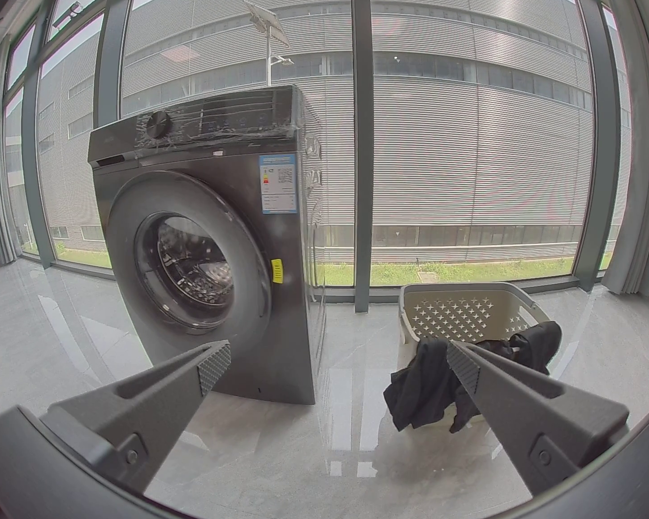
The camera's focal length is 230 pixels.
Operator: What depth would a depth sensor at the camera report for the surface at 158,338 (cm)?
Robot: The surface at 158,338 lies at roughly 62.2 cm from the camera.
Operator: How far does the camera sit from the surface at 209,47 (cm)?
Robot: The distance from the camera to the surface at 209,47 is 79.1 cm.
Operator: Depth-wise, the surface at 124,245 or the surface at 166,118: which comes first?
Robot: Out of the surface at 124,245 and the surface at 166,118, closest to the camera is the surface at 166,118.
Operator: depth of the surface at 512,255
(Unit: cm)
Robot: Looking through the camera, the surface at 512,255 is about 109.7 cm away.
Operator: Say the depth of the surface at 173,312. (Unit: cm)
Robot: The photo places the surface at 173,312 at a depth of 57.7 cm.
Operator: From where this photo was taken, how far away is the surface at 510,278 (cm)?
Robot: Relative to the camera, the surface at 510,278 sits at a depth of 115.6 cm.
